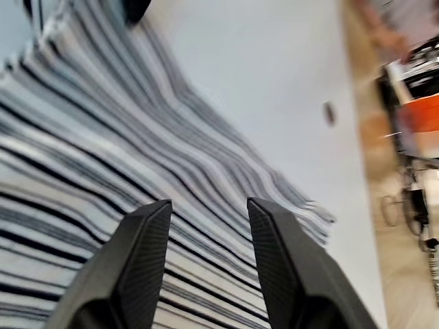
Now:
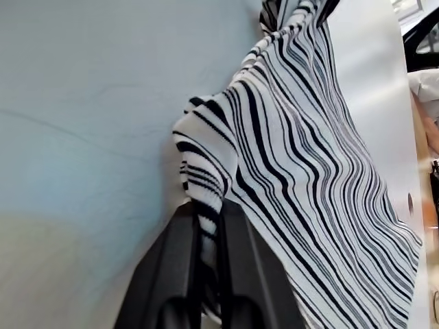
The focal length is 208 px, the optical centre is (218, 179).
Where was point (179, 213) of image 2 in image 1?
on the gripper
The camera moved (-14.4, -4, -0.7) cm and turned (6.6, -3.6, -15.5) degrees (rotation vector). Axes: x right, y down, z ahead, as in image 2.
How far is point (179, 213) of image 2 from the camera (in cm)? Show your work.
In image 1: it moves with the camera, so can't triangulate
Estimated depth: about 7.6 cm
